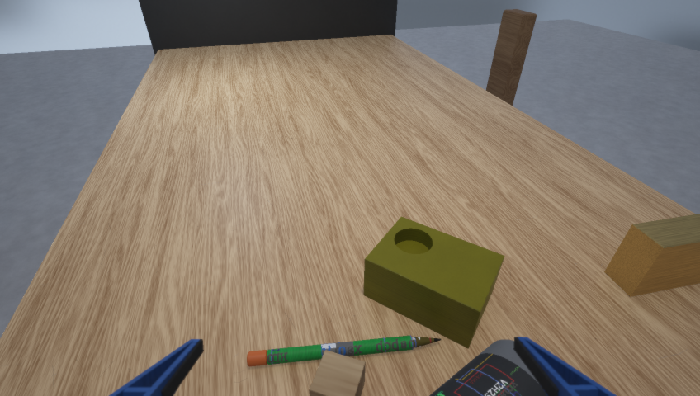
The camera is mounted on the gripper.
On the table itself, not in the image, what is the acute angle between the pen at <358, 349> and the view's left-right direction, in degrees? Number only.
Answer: 6
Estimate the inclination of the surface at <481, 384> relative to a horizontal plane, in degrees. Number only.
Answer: 24
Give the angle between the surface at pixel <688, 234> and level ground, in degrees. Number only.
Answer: 0
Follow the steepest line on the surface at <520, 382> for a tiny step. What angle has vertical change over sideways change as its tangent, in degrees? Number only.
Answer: 0
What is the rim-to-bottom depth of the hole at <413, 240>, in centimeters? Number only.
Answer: 1.3
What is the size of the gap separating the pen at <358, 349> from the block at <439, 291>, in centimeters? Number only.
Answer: 0.6
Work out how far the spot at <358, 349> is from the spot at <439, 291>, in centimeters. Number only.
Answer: 6.7
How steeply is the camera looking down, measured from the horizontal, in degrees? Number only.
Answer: 36
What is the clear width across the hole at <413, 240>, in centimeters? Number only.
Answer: 3.0
